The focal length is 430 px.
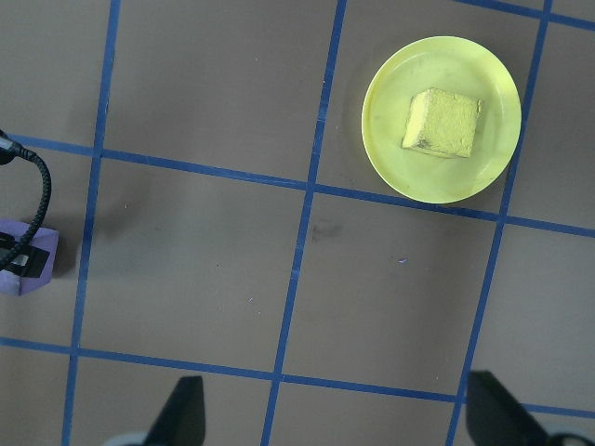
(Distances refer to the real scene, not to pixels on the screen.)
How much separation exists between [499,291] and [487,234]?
7.5cm

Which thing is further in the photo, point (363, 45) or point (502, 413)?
point (363, 45)

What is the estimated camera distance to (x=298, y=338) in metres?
0.533

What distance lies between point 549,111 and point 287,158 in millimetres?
319

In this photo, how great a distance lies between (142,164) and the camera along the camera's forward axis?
492 mm

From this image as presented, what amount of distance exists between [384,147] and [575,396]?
42.3 centimetres

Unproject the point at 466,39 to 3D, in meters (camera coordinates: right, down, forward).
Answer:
(0.190, -0.211, 0.495)

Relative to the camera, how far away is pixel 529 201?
0.527 meters

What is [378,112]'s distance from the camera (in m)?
0.497

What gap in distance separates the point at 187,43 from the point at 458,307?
450 mm

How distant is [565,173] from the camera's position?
1.723ft

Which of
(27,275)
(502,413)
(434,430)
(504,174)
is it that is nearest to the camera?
(502,413)

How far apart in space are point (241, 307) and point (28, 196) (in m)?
0.275

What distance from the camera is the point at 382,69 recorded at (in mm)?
478

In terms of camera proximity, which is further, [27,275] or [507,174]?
[507,174]

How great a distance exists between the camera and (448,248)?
0.529 m

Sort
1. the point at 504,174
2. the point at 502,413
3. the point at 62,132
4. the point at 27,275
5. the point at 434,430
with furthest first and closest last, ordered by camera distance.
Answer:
1. the point at 434,430
2. the point at 504,174
3. the point at 62,132
4. the point at 27,275
5. the point at 502,413

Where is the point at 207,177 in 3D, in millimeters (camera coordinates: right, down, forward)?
(-108, -53, 499)

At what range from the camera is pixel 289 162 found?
50.2 centimetres

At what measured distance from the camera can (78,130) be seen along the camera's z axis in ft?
1.583

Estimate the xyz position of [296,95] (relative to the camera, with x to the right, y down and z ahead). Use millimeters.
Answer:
(-6, -146, 492)

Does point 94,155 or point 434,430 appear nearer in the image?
point 94,155

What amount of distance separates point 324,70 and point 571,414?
55.4 centimetres
